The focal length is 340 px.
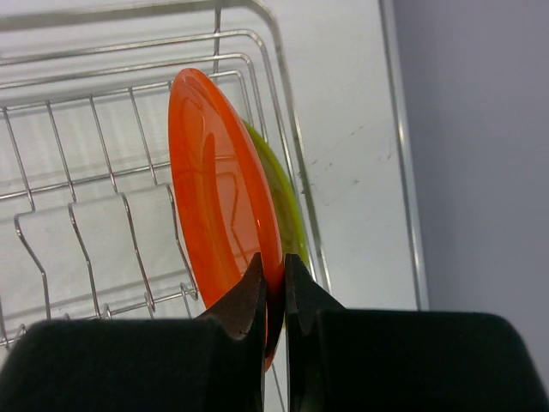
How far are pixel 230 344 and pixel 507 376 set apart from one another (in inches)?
1.18

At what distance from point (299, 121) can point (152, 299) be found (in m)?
0.209

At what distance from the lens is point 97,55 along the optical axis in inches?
10.60

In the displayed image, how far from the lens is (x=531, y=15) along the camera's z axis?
0.246 meters

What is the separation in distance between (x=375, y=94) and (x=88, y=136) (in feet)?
0.854

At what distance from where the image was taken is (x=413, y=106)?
38.0cm

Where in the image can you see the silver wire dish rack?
(77,172)

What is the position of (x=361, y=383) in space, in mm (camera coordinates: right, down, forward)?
(8, 16, 31)

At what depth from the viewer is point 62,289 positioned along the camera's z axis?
0.925 ft

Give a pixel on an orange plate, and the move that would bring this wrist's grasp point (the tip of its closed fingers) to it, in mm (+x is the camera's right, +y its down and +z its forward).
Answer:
[214, 188], offset (-38, -36, 63)

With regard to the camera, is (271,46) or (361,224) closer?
(271,46)

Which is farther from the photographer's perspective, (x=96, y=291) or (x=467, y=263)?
(x=467, y=263)

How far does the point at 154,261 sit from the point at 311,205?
15.2 cm

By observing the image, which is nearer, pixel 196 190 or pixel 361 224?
pixel 196 190

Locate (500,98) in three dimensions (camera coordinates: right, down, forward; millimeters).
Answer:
(186, -92, 280)

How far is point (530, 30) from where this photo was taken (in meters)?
0.248

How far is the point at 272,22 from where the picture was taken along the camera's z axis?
0.975ft

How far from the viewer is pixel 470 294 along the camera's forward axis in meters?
0.352

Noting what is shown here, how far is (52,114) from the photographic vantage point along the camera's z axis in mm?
266

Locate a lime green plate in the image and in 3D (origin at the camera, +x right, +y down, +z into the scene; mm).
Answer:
(287,202), at (5, -3, 172)
